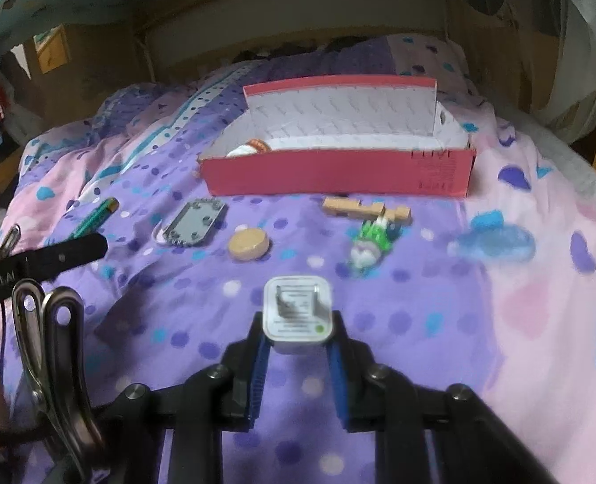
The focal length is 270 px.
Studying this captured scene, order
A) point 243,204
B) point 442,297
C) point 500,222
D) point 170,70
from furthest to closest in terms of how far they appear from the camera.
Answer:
1. point 170,70
2. point 243,204
3. point 500,222
4. point 442,297

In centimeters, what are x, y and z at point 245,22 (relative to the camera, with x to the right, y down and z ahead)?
(-30.6, -127.3, 119.4)

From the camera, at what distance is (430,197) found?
0.235m

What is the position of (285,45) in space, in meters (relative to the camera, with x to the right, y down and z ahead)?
(-0.073, -1.087, 1.238)

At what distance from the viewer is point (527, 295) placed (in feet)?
0.455

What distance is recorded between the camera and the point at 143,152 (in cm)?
46.6

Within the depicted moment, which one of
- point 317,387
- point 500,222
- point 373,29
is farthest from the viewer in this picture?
point 373,29

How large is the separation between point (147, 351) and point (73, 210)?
0.270 meters

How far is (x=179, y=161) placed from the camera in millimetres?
368

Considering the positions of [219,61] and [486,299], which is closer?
[486,299]

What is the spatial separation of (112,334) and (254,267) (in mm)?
125

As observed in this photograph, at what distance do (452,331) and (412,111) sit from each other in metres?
0.312

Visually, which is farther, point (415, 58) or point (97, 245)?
point (415, 58)

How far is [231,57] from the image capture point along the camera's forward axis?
1379mm

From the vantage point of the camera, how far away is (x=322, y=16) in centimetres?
109.4

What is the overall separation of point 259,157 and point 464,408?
0.247m

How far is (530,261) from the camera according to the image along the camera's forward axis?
156mm

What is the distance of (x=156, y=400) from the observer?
0.212 feet

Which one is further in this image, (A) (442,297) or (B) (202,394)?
(A) (442,297)

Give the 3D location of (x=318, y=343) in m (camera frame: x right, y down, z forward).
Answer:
(0.008, 0.038, 0.098)

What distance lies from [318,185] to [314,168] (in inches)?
0.73

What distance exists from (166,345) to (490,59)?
1.135 meters

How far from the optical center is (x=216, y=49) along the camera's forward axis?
1356mm
